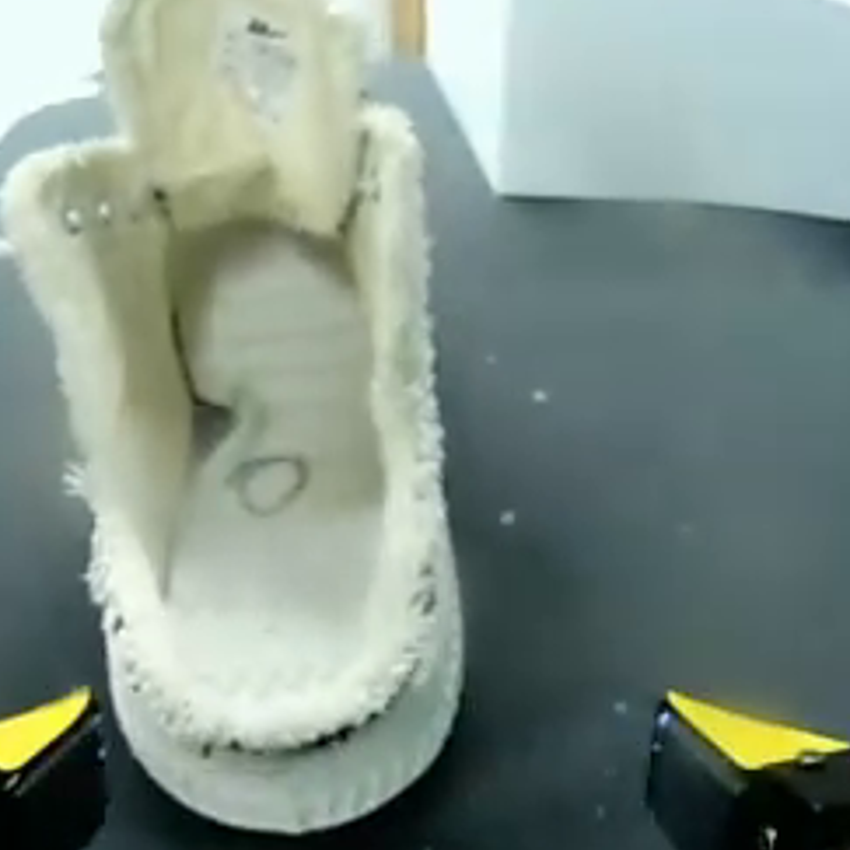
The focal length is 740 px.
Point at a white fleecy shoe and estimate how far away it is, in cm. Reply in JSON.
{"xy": [225, 260], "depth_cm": 21.3}
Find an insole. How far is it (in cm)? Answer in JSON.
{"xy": [271, 557], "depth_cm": 18.0}
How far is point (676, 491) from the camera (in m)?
0.21
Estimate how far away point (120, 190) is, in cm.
18.7
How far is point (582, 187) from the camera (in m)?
0.38
